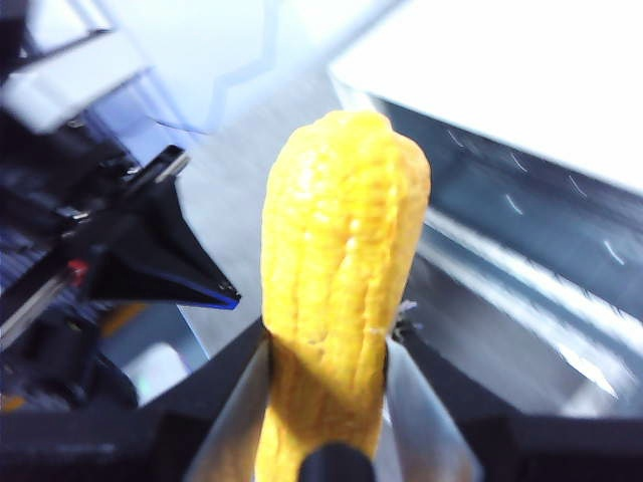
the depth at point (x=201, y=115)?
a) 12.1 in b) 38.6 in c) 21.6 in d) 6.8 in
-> b)
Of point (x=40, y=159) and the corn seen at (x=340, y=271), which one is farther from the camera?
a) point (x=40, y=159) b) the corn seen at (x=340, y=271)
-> a)
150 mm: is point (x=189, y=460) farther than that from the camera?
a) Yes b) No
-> b)
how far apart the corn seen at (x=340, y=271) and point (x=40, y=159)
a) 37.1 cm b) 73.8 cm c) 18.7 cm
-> c)
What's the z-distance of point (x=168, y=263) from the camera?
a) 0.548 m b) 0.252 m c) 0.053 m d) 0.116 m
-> b)
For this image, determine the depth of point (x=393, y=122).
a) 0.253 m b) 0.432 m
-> b)
